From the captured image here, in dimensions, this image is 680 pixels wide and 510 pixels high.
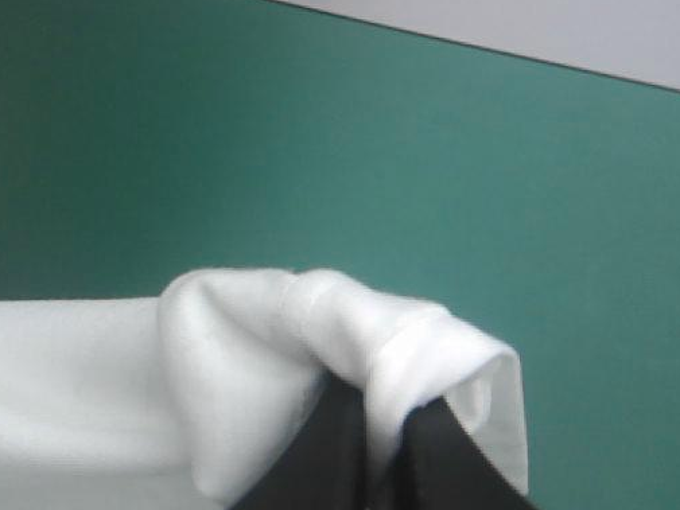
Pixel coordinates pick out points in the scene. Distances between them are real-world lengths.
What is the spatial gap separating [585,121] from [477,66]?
0.206 ft

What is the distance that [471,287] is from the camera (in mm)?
302

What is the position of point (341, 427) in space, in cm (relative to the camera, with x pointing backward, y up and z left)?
(-9.5, -2.5, 0.0)

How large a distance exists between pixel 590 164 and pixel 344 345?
0.833ft

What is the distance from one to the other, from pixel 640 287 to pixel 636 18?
164 mm

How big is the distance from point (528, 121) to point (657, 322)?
4.58 inches

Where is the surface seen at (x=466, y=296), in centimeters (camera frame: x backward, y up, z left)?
(-30.1, -1.9, -5.8)

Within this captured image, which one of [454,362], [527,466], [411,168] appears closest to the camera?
[454,362]

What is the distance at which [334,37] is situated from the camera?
0.350 meters

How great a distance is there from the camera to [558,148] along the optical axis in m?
0.331

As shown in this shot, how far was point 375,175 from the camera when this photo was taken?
0.321 metres

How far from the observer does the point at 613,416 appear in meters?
0.281

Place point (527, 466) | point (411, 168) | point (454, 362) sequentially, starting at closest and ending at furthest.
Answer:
point (454, 362) → point (527, 466) → point (411, 168)

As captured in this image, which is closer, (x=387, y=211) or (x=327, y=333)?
(x=327, y=333)

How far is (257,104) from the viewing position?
333 mm

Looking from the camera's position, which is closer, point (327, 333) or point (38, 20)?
point (327, 333)

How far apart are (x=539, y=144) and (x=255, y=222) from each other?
147 millimetres

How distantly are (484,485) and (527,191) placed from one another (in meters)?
0.258

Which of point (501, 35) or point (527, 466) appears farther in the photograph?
point (501, 35)

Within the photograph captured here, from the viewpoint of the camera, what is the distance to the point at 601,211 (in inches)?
12.52

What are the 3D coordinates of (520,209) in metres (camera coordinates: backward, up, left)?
(-0.317, 0.022, -0.087)

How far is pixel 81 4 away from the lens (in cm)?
34.8

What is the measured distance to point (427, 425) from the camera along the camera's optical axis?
9.6 cm
